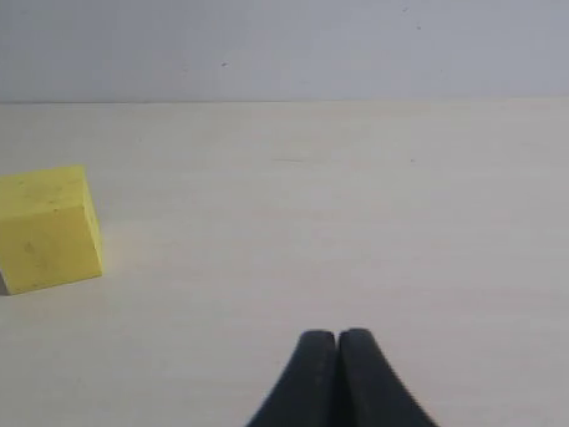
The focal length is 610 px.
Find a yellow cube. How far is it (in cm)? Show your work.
Position in the image: (41, 225)
Opposite edges: (30, 172), (53, 284)
Size in pixels = √((53 - 30)² + (284 - 172)²) = 114 px
Physical size ≈ 8.0 cm
Distance = focal length · physical size / size in pixels = 610 · 8.0 / 114 = 42.8 cm
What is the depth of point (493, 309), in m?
0.400
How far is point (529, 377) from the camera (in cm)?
35.2
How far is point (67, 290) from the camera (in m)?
0.420
